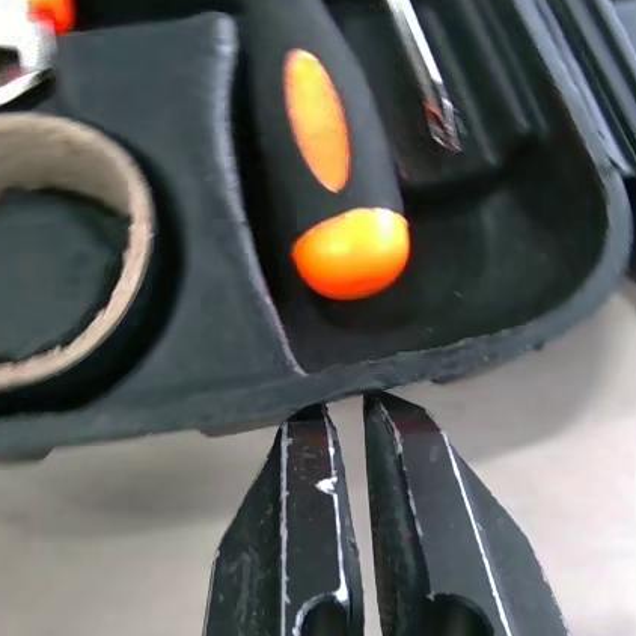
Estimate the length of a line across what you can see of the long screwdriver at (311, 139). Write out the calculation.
Real span ≈ 2.5 cm
Edges: (262, 152), (380, 123)
Apparent span = √((380 - 262)² + (152 - 123)²) = 122 px
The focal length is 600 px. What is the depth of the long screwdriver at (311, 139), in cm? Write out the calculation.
Distance from the camera = focal length · real span / apparent span = 600 · 2.5 / 122 = 12.3 cm
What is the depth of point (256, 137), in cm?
11.9
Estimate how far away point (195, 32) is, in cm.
12.2
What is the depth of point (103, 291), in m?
0.11
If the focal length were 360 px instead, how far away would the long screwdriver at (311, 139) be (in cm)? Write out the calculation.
Distance from the camera = focal length · real span / apparent span = 360 · 2.5 / 122 = 7.4 cm
